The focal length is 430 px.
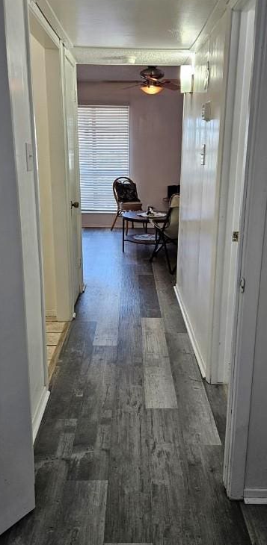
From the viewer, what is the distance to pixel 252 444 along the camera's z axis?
5.52 feet

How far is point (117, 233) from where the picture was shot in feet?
23.9

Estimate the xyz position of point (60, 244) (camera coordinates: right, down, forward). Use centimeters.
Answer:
(-57, -22, 338)

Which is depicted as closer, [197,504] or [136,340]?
[197,504]

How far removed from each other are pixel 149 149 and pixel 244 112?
542cm

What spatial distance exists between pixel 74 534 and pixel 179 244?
2.99 meters

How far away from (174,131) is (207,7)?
515 cm

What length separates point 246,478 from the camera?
1722 millimetres

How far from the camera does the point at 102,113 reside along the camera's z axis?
24.0 ft

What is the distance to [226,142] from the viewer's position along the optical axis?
222 cm

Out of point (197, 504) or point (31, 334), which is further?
point (31, 334)

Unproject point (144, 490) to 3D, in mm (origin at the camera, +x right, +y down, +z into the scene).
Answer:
(46, 899, 1793)

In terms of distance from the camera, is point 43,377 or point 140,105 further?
point 140,105

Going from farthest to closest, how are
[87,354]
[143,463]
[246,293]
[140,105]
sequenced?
[140,105], [87,354], [143,463], [246,293]

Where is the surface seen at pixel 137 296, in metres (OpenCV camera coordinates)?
(0.04, 0.23, 4.14)

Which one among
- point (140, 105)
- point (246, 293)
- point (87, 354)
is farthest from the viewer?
point (140, 105)

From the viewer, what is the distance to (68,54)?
3.37 metres

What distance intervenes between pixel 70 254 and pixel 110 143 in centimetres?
445

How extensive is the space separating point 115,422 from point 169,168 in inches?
232

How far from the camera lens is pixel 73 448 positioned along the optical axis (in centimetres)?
203

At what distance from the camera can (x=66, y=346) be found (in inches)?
121

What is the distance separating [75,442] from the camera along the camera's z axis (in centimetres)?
208

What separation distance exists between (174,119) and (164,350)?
5.27m
